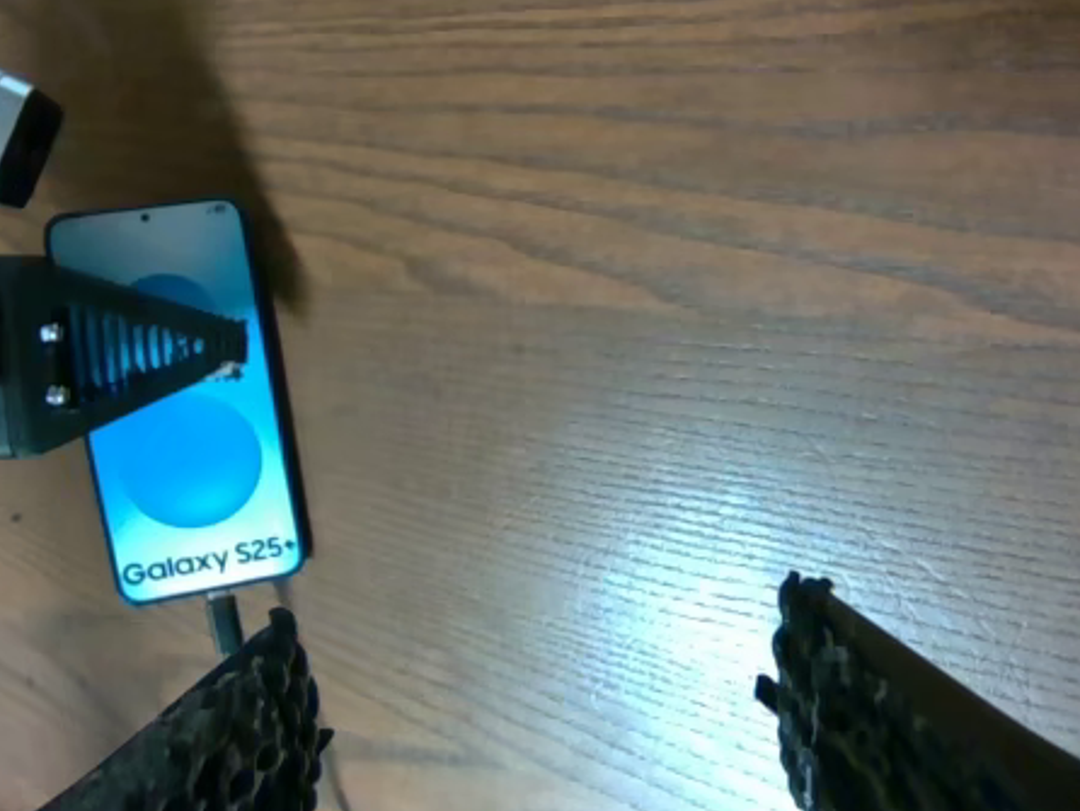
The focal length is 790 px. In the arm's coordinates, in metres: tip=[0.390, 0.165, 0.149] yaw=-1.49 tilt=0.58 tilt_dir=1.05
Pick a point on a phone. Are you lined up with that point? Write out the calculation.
Phone: pixel (194, 463)
Where the gripper would land: (773, 455)
Gap right in the picture ≈ -0.215 m
Gap up in the picture ≈ -0.020 m
Picture right, in the arm's axes = (cos(yaw), sin(yaw)) = (cos(-1.49), sin(-1.49)) = (0.081, -0.997)
Picture up, in the arm's axes = (-sin(yaw), cos(yaw)) = (0.997, 0.081)
Move = gap right × picture right + gap up × picture up = -0.215 × (0.081, -0.997) + (-0.020) × (0.997, 0.081) = (-0.037, 0.213) m
Target = tip + move = (0.390, 0.165) + (-0.037, 0.213) = (0.353, 0.378) m
Distance to move = √((-0.037)² + 0.213²) = 0.216 m
Lined up (within 0.02 m)? 0.216 ≥ 0.02, so no
